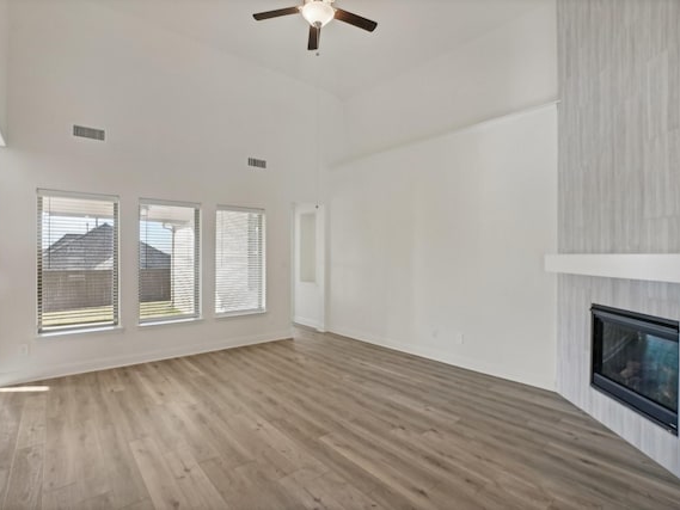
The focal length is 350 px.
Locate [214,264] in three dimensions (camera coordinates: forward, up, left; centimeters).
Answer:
(547, -15, 198)

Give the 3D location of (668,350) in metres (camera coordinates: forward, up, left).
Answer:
(2.58, -0.69, -2.37)

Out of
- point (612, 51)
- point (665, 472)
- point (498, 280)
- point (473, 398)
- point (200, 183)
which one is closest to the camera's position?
point (665, 472)

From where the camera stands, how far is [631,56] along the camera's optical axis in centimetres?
282

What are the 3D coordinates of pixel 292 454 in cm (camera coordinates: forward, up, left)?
(256, -147, 35)

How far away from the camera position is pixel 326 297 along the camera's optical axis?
6.84m

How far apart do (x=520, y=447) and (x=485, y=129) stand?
141 inches

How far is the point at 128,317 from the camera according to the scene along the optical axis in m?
4.69

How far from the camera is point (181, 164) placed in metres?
5.13

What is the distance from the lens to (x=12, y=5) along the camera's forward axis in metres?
3.84

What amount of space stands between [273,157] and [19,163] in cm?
340

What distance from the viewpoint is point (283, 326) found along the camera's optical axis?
627 centimetres

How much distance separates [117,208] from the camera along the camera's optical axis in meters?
4.63

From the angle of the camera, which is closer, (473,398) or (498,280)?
(473,398)

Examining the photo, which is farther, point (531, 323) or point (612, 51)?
point (531, 323)

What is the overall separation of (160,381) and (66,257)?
199 cm

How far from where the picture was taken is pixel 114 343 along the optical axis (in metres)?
4.58

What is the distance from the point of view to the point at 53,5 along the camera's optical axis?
410 cm

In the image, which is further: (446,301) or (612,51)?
(446,301)

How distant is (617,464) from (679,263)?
4.82 ft

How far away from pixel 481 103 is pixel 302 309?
5.07 meters

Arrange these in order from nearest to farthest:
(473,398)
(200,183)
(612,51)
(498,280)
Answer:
(612,51) < (473,398) < (498,280) < (200,183)

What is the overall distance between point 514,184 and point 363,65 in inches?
128
